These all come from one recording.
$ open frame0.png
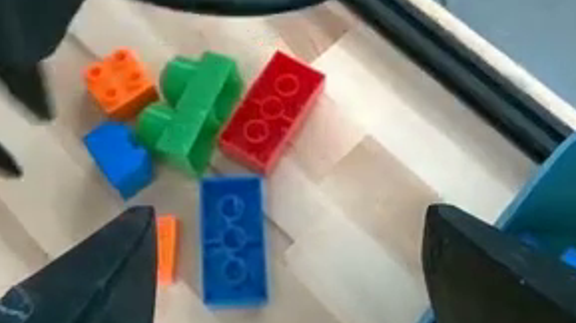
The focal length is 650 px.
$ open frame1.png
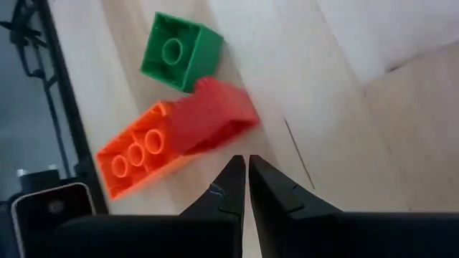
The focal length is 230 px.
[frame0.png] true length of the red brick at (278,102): 6.8 centimeters
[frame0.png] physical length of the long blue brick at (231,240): 6.8 centimeters
